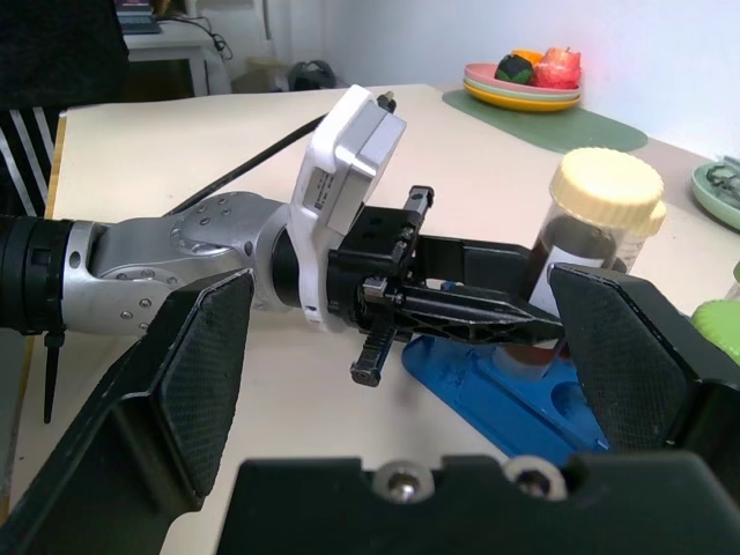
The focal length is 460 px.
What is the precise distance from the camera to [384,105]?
188mm

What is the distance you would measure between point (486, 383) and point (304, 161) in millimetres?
146

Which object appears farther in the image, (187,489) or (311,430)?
(311,430)

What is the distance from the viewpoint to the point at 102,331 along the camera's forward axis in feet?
0.74

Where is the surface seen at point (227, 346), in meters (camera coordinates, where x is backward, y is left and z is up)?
(-0.087, 0.026, -0.013)

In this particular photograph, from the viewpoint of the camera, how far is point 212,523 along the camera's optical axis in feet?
0.67

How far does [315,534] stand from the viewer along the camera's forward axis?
0.145 feet

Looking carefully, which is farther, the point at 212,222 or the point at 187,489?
the point at 212,222

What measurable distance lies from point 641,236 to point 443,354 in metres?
0.12

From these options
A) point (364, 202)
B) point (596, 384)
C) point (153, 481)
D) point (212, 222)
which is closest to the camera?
point (153, 481)

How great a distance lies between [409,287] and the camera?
0.698ft

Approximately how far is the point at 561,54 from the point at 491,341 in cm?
73.4

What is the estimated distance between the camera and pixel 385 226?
0.731 feet

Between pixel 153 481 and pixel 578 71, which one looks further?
pixel 578 71

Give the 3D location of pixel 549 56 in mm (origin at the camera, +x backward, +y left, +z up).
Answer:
(-773, -312, 376)

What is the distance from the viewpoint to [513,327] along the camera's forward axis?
0.20 m

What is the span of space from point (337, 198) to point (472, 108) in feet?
2.23

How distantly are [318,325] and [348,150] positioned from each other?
94 mm

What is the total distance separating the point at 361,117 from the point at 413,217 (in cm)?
7.1

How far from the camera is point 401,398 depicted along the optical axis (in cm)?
26.8

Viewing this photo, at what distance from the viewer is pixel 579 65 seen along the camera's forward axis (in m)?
0.77

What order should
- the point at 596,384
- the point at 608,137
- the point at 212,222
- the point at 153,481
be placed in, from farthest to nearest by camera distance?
the point at 608,137 → the point at 212,222 → the point at 596,384 → the point at 153,481

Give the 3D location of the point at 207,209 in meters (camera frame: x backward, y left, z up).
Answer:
(-0.234, 0.080, 0.035)
